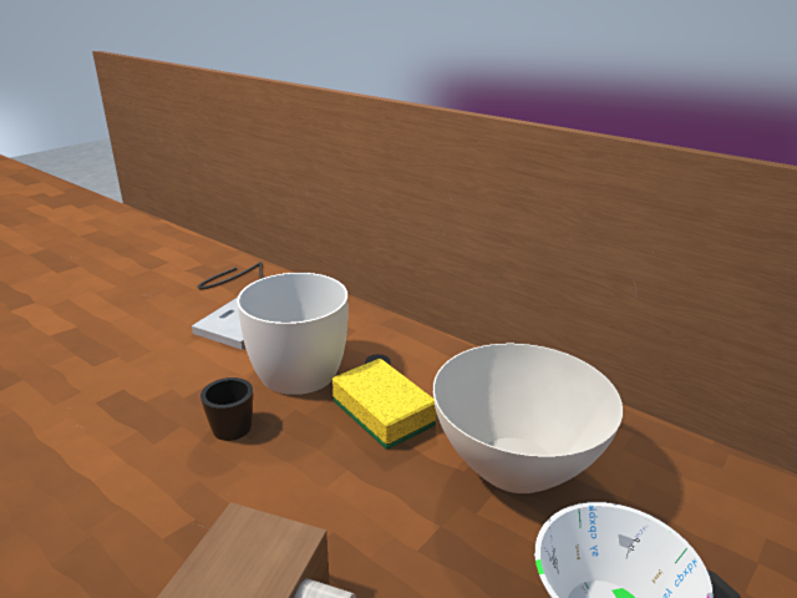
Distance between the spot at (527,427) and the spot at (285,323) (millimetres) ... 254
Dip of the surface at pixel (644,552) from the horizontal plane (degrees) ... 65
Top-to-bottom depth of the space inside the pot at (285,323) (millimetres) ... 89
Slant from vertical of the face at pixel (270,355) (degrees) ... 5
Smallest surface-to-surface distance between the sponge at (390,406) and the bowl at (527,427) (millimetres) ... 27
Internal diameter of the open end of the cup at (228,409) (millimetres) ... 39
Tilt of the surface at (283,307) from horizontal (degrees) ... 85
